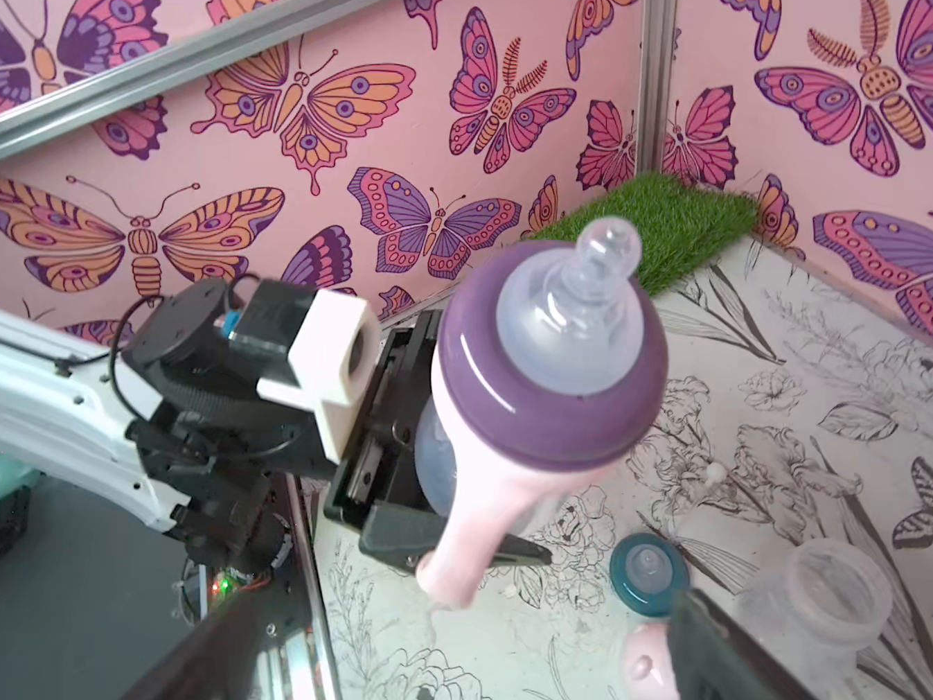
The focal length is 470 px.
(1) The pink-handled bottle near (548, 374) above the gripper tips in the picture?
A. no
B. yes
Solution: B. yes
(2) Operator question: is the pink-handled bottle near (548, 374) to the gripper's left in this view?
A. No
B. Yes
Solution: A. No
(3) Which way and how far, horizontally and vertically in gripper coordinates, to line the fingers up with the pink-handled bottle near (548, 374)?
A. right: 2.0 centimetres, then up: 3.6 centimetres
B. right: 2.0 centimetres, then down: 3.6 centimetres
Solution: A. right: 2.0 centimetres, then up: 3.6 centimetres
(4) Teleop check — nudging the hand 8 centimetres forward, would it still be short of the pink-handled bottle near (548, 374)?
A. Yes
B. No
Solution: B. No
